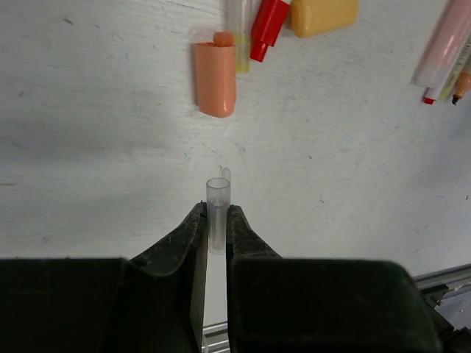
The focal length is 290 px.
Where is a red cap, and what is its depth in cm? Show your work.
Pixel: (268, 22)
Edges: (253, 24), (278, 34)
Apparent span = sqrt((278 - 253)^2 + (34 - 24)^2) = 27 px
True span: about 1.5 cm
Depth = focal length * true span / apparent span = 290 * 1.5 / 27 = 16.1 cm
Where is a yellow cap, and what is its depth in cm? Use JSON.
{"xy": [324, 15], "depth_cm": 16.5}
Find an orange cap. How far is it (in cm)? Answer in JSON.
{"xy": [215, 76], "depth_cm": 15.7}
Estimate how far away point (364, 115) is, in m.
0.243
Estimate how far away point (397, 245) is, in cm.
39.1
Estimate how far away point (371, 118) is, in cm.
24.8
